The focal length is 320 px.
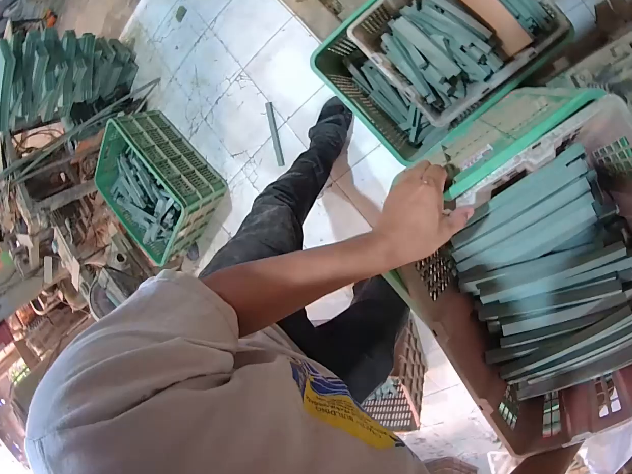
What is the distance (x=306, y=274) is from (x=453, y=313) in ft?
0.886

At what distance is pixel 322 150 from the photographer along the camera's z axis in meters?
0.993

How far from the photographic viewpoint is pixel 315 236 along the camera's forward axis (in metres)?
1.289

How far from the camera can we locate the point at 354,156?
3.565 ft

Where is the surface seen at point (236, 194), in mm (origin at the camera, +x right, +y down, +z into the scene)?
(-354, -181, 1346)

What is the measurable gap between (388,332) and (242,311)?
42.0 centimetres

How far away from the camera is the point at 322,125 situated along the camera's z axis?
1.017 m

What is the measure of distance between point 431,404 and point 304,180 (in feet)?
5.006

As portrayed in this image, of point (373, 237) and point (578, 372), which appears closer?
point (373, 237)

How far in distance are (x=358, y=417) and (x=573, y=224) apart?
1.318 feet

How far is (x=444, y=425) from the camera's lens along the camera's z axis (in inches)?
63.62

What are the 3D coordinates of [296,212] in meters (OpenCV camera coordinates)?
(-0.049, -0.059, 0.781)

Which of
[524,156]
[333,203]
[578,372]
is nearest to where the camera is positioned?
[524,156]

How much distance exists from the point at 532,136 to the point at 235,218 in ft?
4.163

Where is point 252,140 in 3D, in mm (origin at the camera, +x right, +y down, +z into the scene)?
(-266, -382, 1216)

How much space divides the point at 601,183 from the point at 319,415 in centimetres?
57.4

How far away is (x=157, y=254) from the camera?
4.289 ft

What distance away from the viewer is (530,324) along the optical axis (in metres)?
0.410

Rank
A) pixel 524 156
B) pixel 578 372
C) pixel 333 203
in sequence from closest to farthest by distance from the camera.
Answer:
pixel 524 156 → pixel 578 372 → pixel 333 203

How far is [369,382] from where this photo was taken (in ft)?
1.824

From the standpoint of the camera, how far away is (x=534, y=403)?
44.6cm
